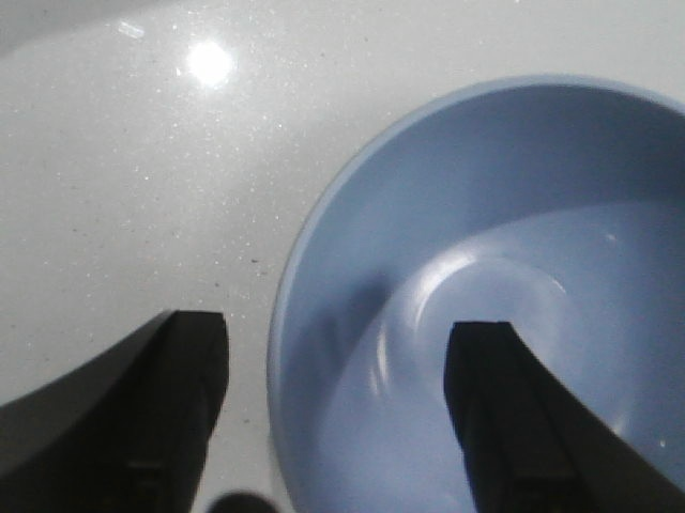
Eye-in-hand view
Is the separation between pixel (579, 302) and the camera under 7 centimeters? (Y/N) N.
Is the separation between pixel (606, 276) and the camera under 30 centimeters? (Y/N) Y.
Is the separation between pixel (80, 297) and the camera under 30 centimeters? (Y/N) Y.
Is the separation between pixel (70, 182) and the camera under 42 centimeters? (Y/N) Y.
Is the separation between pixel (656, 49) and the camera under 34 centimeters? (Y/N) Y.
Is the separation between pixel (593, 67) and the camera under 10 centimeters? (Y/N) N.
